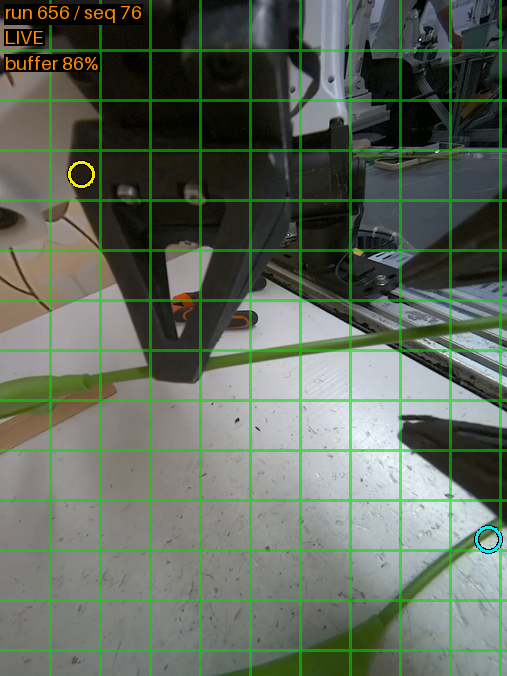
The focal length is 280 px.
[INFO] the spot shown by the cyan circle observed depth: 0.151m.
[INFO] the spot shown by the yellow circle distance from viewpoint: 0.081m.
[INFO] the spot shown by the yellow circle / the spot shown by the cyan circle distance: 0.240m.
